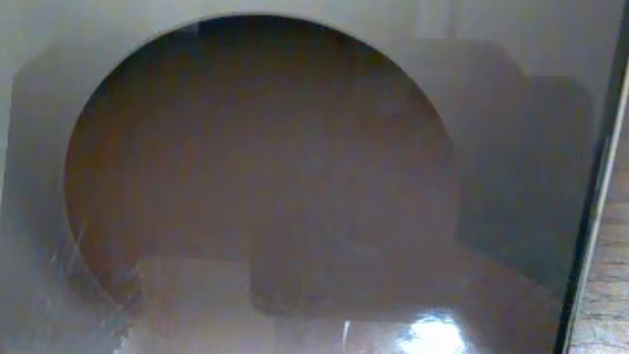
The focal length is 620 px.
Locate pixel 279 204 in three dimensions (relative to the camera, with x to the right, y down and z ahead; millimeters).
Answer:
(-4, 3, 74)

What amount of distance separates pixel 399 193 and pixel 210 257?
25mm

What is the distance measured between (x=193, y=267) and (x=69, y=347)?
0.021 meters

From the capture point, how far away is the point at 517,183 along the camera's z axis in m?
0.075

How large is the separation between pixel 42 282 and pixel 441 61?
5.6 cm

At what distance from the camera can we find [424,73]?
69mm

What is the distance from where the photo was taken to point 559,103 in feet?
0.236

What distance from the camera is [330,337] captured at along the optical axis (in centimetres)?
8.2

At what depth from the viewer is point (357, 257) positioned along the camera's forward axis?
7.8cm

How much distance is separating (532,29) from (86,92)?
5.0 cm

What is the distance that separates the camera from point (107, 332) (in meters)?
0.080

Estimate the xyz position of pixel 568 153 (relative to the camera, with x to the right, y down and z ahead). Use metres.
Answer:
(0.030, -0.003, 0.074)

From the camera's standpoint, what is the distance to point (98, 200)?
7.3 centimetres

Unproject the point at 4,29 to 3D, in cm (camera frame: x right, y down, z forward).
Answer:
(-3.4, -1.6, 6.5)

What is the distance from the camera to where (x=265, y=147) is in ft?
0.235

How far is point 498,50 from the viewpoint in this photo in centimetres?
6.9

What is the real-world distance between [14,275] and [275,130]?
0.127 ft

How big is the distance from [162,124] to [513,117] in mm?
40
